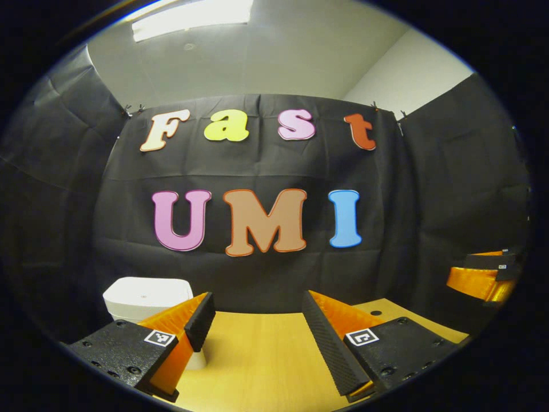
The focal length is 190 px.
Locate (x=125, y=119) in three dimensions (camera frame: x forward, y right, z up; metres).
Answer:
(0.777, -1.000, 0.683)

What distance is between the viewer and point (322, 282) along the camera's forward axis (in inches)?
26.72

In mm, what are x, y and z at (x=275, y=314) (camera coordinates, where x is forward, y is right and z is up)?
(654, 14, -532)

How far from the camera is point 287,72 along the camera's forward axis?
147.8cm

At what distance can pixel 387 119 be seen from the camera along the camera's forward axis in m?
0.76

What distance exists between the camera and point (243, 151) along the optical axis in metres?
0.76

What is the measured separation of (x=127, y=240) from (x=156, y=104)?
2311 mm

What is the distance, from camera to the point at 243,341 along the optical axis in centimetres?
43.6

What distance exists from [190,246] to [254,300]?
37.1cm

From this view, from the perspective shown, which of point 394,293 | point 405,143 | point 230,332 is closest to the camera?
point 230,332

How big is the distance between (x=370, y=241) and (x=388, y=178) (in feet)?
1.10

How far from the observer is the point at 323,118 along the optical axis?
78.1 cm

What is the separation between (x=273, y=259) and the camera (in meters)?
0.68

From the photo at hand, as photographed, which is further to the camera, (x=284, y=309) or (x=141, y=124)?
(x=141, y=124)

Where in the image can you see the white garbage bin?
(146,297)

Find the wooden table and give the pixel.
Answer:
[261,355]

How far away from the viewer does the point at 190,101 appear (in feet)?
2.76

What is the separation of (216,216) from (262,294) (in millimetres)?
412
